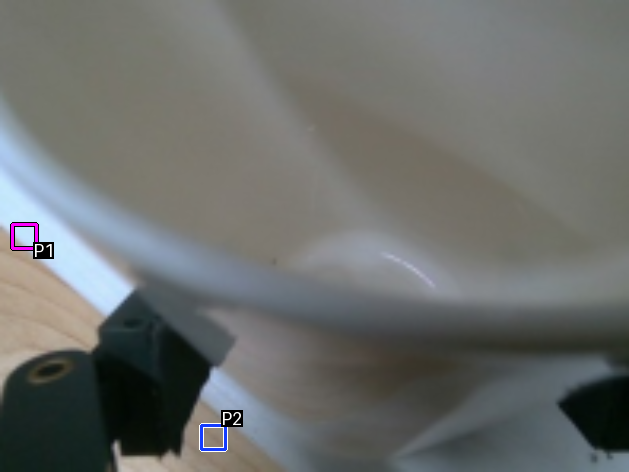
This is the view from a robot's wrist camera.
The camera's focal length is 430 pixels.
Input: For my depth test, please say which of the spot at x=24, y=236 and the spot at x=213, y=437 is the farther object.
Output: The farther one is the spot at x=24, y=236.
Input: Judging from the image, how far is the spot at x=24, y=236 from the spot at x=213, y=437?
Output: Best guess: 9.2 cm.
